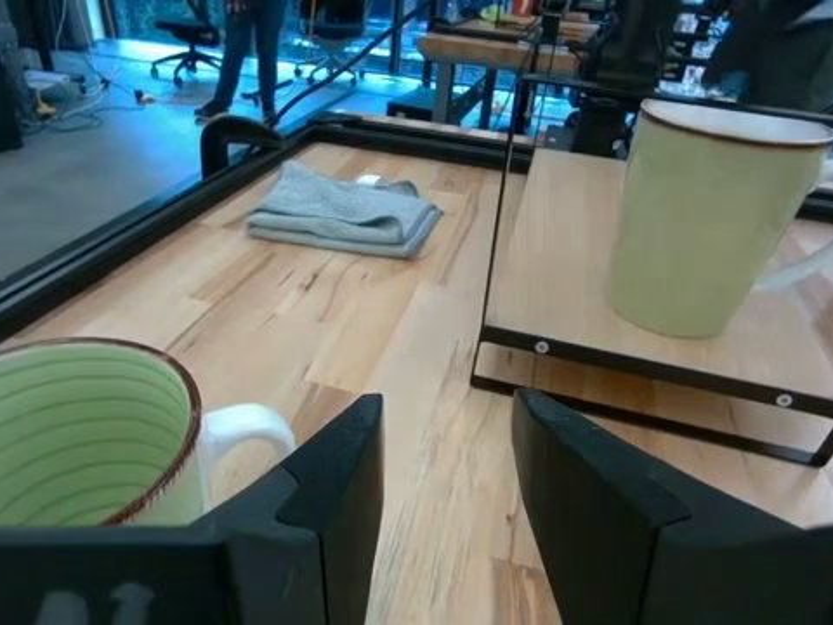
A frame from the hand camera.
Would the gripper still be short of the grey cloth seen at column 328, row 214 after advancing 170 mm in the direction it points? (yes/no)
yes
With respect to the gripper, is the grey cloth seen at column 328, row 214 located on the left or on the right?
Left for the grey cloth seen at column 328, row 214.
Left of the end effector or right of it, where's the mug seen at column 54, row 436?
Left, I think.
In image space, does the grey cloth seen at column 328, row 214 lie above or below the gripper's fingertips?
In the picture, the grey cloth seen at column 328, row 214 is above the gripper's fingertips.
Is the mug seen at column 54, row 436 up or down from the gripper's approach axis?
Move down.
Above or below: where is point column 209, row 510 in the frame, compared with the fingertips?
In the frame, point column 209, row 510 is below the fingertips.
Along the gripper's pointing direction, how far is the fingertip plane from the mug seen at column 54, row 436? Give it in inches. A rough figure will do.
Looks like 3 in.
